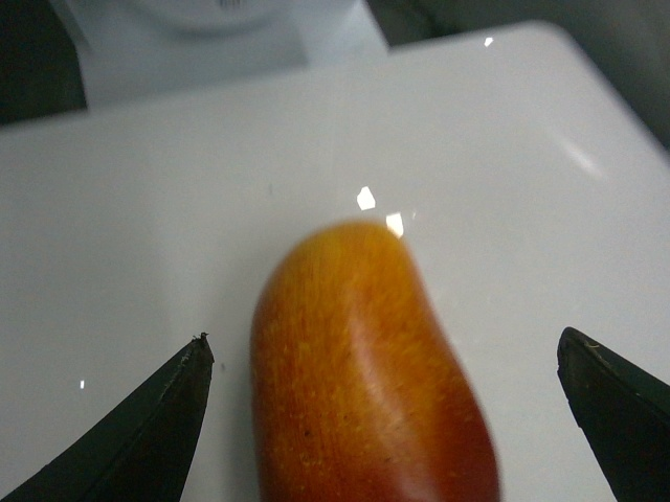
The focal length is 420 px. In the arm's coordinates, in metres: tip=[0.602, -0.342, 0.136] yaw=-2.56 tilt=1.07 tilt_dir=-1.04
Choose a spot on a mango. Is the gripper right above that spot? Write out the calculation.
Mango: at (366, 378)
Spot straight below the gripper: (379, 359)
Error right in the image ≈ -0.003 m
Error up in the image ≈ -0.004 m
Image right, in the arm's axes = (cos(yaw), sin(yaw)) = (cos(-2.56), sin(-2.56)) = (-0.836, -0.549)
Image up, in the arm's axes = (-sin(yaw), cos(yaw)) = (0.549, -0.836)
Move = error right · image right + error up · image up = -0.003 · (-0.836, -0.549) + (-0.004) · (0.549, -0.836) = (0.000, 0.005) m
New position = tip + move = (0.602, -0.342) + (0.000, 0.005) = (0.602, -0.337) m
Distance to move = √(0.000² + 0.005²) = 0.005 m
Lined up (within 0.02 m)? 0.005 < 0.02, so yes
